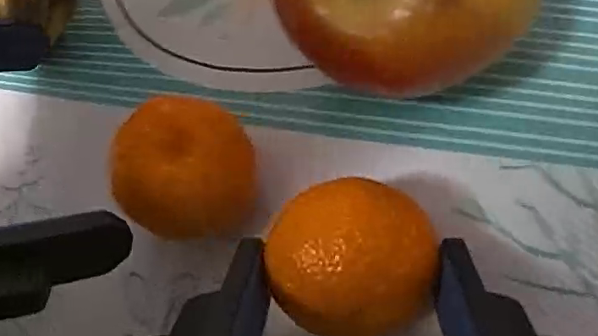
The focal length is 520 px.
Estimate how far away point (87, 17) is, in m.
0.195
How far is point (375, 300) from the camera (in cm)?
10.2
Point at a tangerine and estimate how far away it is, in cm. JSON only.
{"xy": [349, 267], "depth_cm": 10.2}
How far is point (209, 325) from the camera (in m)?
0.086
